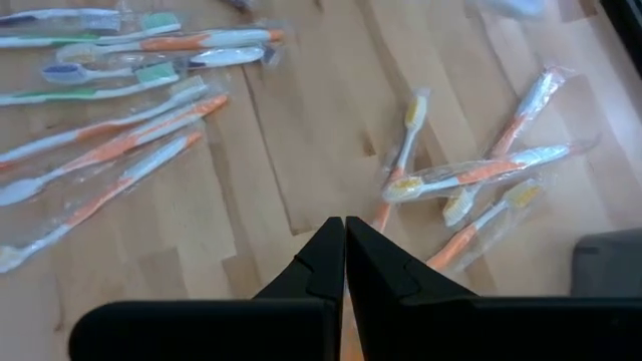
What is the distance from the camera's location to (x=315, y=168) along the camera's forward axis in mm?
271

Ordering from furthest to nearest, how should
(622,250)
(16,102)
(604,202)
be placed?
(604,202) > (16,102) > (622,250)

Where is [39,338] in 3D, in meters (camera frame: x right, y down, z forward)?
(-0.200, 0.115, 0.232)

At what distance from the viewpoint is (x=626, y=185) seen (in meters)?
0.287

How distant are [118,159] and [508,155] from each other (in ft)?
1.039

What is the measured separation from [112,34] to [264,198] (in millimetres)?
194

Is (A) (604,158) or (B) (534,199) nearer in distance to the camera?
(B) (534,199)

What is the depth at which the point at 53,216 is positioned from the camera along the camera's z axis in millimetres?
246

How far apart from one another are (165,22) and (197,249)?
0.196 m

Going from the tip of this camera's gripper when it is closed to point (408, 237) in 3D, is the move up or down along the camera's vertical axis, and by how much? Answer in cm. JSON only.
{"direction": "down", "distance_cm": 2.9}

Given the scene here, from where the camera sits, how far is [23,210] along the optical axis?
24.6 centimetres

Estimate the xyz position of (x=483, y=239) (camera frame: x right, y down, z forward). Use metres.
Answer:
(0.133, 0.050, 0.265)

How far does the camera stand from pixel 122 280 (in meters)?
0.244

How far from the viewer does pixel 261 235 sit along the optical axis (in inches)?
10.13

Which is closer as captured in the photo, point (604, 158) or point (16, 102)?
point (16, 102)

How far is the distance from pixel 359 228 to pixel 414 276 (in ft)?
0.103

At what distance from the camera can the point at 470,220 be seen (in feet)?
0.874

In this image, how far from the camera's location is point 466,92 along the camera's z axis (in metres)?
0.294

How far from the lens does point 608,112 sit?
0.300 m

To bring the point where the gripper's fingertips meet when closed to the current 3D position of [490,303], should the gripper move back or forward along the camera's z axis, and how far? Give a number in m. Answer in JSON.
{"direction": "back", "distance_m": 0.073}

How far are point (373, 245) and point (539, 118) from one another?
290 mm

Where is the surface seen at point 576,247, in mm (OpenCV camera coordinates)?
(215, 58, 271)

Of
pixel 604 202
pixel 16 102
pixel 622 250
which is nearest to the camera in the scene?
pixel 622 250

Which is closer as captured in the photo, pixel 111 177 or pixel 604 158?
pixel 111 177

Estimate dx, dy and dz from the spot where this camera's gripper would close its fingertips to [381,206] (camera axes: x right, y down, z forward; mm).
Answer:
(40, 4, 155)

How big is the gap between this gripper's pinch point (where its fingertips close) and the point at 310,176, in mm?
162

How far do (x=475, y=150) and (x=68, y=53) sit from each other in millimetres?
351
